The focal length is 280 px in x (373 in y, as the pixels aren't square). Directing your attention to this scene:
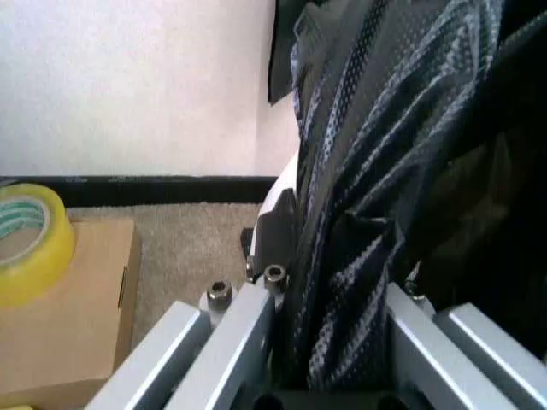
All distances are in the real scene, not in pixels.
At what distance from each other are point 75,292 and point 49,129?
0.648 feet

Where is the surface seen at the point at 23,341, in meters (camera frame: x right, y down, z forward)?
(-0.286, 0.114, 0.316)

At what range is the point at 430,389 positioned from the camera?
0.210 feet

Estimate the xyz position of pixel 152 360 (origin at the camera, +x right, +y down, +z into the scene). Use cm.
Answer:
(-2.9, 2.7, 6.6)

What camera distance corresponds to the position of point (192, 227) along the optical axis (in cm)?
51.6

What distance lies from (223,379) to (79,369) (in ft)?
1.137

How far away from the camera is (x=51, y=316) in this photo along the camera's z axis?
0.335 metres

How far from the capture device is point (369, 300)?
0.075m

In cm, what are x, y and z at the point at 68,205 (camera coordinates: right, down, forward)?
(-36.0, -0.4, 48.6)

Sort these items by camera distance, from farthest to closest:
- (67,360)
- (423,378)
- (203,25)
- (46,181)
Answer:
(46,181) > (203,25) > (67,360) > (423,378)

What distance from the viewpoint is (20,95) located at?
0.379m

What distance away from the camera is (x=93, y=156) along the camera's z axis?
17.87 inches

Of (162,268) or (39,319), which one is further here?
(162,268)

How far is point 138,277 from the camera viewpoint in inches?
17.17

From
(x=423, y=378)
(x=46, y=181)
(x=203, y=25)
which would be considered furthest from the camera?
(x=46, y=181)

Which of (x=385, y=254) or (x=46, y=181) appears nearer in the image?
(x=385, y=254)

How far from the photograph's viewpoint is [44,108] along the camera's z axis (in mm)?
395

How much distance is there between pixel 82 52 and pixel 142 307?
280 mm

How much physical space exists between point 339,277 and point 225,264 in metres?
0.431

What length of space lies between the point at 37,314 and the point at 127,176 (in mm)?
211

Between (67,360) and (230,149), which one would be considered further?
(230,149)

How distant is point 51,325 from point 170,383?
0.364 m

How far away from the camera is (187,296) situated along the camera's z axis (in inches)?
17.53
